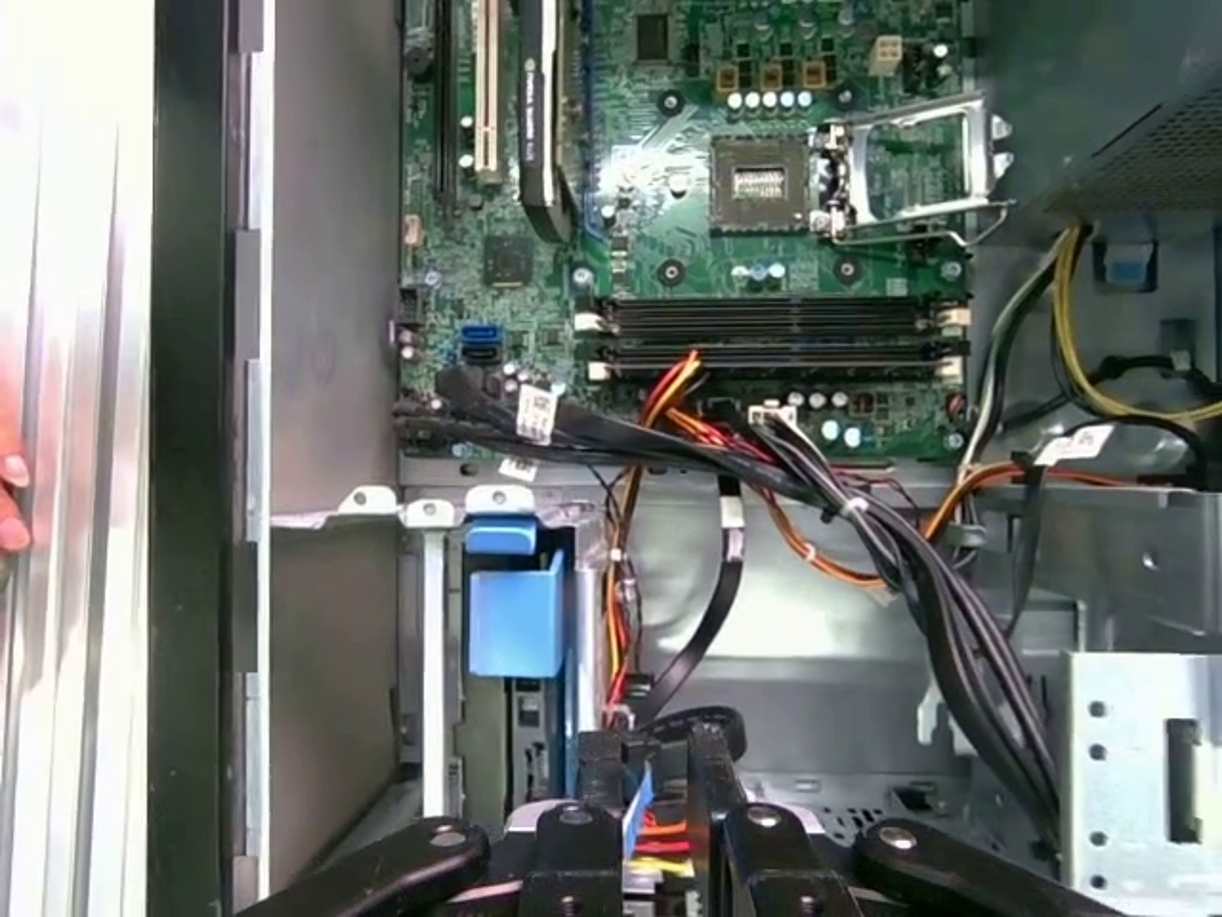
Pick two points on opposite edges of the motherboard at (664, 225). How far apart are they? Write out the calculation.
Physical size ≈ 22.4 cm
Edge pixels: (403, 222), (928, 230)
Apparent size = √((928 − 403)² + (230 − 222)²) = 525 px
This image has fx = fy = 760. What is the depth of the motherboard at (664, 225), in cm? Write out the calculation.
Depth = focal length × physical size / apparent size = 760 × 22.4 / 525 = 32.4 cm
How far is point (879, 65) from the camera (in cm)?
31.5
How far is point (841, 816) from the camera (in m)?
0.32
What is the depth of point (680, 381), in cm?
26.1
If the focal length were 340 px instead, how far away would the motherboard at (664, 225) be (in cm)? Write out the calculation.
Depth = focal length × physical size / apparent size = 340 × 22.4 / 525 = 14.5 cm
